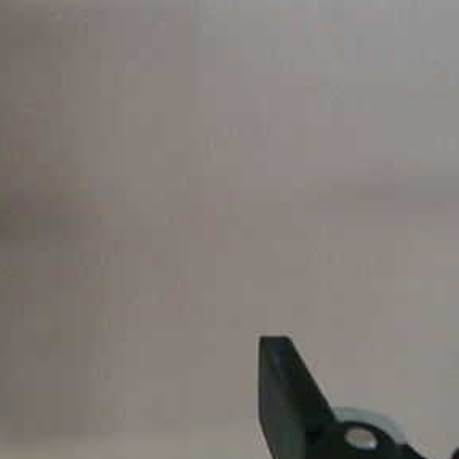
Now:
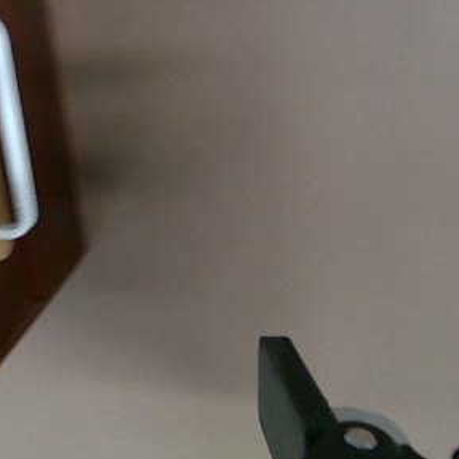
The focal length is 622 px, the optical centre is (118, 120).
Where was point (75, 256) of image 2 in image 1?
out of view
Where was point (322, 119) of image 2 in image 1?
[117, 167]
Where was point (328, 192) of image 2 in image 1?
[125, 233]
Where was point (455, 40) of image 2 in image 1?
[221, 98]
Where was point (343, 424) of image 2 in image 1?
on the gripper
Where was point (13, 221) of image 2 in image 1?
out of view
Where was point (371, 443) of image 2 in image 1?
on the gripper
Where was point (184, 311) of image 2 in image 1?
out of view
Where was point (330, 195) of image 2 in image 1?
[126, 236]
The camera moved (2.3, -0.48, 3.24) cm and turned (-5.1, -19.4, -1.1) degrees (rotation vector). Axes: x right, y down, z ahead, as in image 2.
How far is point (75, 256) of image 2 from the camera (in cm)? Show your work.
In image 1: out of view, so can't triangulate
Depth by eye ~ 62.1 cm
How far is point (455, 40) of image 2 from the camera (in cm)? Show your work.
In image 1: (221, 98)
Lens distortion: small
Without the rotation = (221, 98) rotated by (5.1, 19.4, 1.1) degrees = (463, 40)
Disparity in x = 463 - 455 = 8 px, too small to triangulate
Depth by eye ~ 48.4 cm
